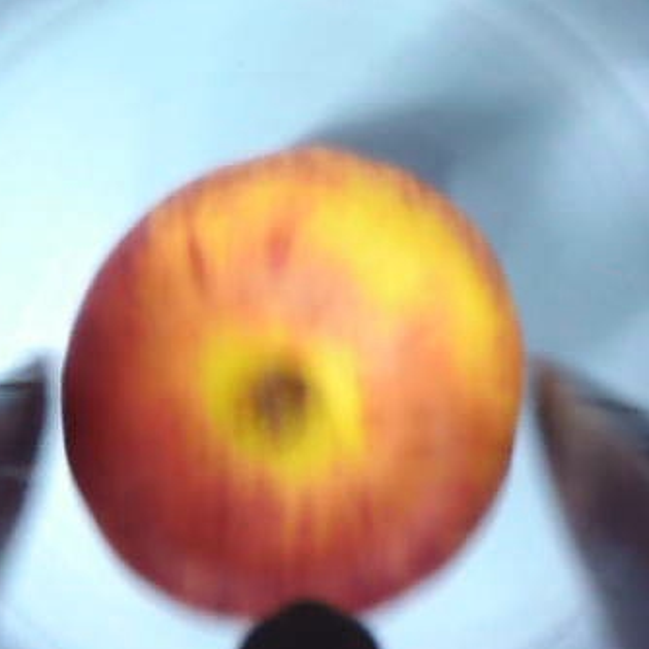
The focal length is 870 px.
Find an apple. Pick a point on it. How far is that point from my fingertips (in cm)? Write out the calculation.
Where the fingertips would meet: pixel (294, 378), depth ≈ 13.4 cm
Apple: pixel (294, 362), depth ≈ 10.3 cm
Forward = object depth - fingertip depth = 10.3 - 13.4 = -3.1 cm
Right of the fingertips ≈ 0.0 cm
Down from the fingertips ≈ -0.8 cm
Total distance = √(forward² + right² + down²) = √((-3.1)² + 0.0² + (-0.8)²) = 3.2 cm
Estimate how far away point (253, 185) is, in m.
0.11
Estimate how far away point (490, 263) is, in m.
0.12
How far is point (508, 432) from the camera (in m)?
0.11
